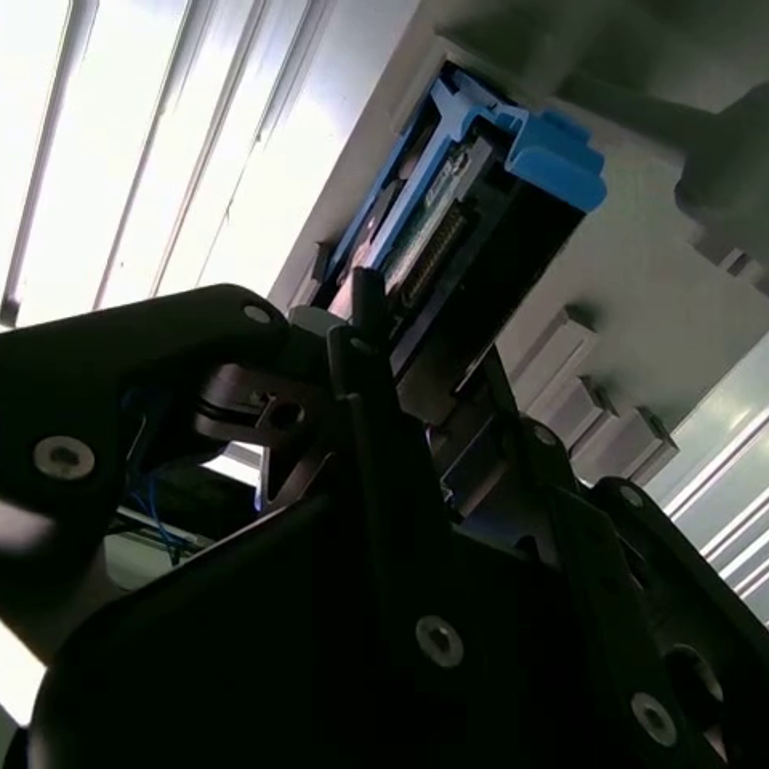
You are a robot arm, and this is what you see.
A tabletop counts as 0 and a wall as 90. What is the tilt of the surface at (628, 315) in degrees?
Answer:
0°.
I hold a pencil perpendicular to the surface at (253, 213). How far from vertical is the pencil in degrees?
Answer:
0°.
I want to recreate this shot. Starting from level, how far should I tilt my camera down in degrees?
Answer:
59°.
